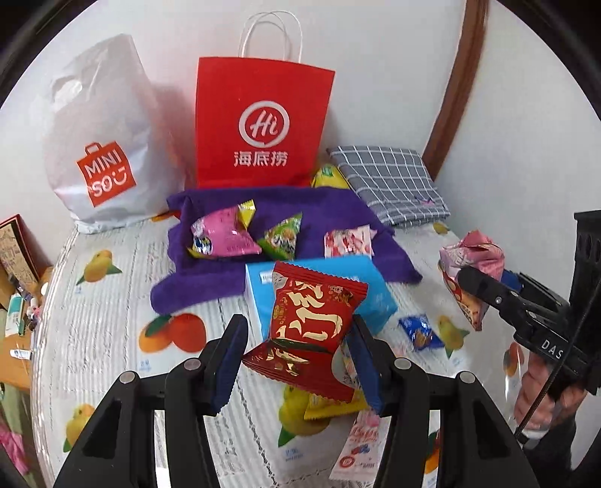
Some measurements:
depth to point (367, 91) ... 428 mm
Euclidean distance point (246, 132) to point (189, 82) ... 171 mm
point (367, 91) / point (271, 133) distance ... 305 mm
